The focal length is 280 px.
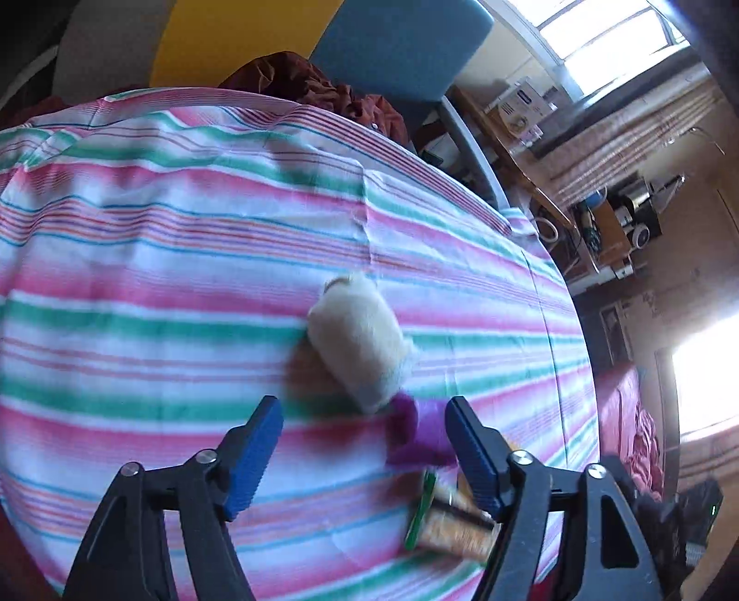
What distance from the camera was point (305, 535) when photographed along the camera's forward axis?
133 millimetres

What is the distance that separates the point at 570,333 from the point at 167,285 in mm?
622

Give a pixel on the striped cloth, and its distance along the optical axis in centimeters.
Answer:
[162, 278], 13.7 centimeters

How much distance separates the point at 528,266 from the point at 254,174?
431 mm

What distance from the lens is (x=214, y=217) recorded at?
0.166 meters

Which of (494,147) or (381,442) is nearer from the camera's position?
(381,442)

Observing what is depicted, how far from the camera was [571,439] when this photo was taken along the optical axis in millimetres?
344

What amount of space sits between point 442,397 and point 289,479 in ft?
0.455

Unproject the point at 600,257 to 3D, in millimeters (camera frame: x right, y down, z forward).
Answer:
(1613, -447, 1397)

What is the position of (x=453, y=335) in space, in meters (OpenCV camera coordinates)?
(0.084, 0.012, 0.255)

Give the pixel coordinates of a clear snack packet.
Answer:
(446, 523)

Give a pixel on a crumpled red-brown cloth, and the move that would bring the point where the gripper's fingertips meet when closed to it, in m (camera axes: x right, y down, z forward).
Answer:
(305, 83), offset (-0.086, -0.390, 0.174)

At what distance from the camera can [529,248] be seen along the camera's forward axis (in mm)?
507

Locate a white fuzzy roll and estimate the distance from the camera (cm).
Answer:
(358,345), 15.3 cm

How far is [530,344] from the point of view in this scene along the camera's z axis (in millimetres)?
337

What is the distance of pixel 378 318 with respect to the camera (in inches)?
6.41

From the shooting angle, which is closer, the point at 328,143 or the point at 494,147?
the point at 328,143

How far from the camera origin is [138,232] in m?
0.130

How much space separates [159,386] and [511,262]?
1.442 ft

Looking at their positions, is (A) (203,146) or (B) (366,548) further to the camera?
(A) (203,146)

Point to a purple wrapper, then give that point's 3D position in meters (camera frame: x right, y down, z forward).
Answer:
(416,435), at (0.033, 0.069, 0.163)

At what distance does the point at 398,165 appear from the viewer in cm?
28.4
